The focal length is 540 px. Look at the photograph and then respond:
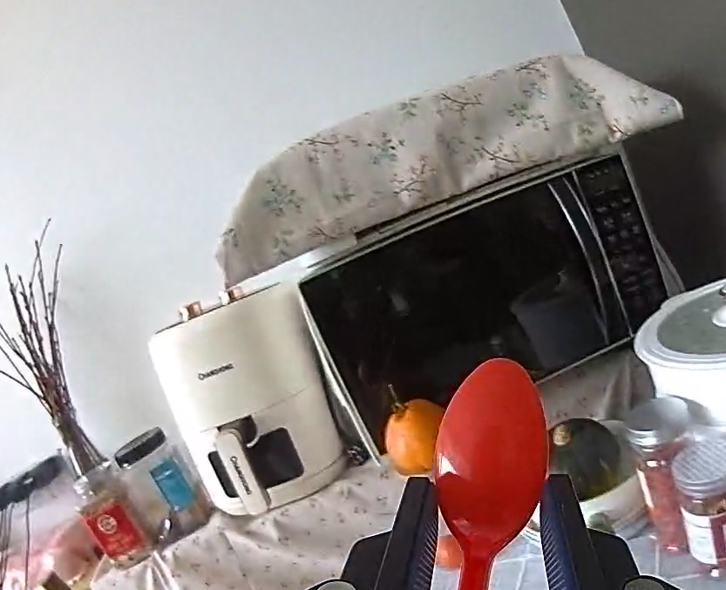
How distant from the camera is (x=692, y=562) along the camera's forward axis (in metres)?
0.370

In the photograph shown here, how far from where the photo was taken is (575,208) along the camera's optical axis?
2.047ft

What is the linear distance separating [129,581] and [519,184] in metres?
0.806

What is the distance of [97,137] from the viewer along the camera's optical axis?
3.121 feet

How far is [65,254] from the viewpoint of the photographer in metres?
0.955

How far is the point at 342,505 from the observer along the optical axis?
0.707 m

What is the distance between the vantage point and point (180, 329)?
0.704 metres

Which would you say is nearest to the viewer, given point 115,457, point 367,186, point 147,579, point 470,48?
point 367,186

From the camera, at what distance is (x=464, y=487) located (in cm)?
11.4

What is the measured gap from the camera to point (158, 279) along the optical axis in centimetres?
96.2

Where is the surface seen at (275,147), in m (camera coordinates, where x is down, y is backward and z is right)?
(-0.267, -0.952, -0.167)

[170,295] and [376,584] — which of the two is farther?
[170,295]

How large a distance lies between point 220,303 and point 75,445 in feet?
1.535

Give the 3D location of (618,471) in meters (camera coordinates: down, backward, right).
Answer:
(0.174, -0.465, 0.248)

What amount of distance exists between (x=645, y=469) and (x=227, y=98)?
911 mm

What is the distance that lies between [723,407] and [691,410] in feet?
0.102

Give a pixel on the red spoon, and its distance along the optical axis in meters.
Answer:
[480, 484], 0.113 meters

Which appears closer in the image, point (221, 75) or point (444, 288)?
point (444, 288)
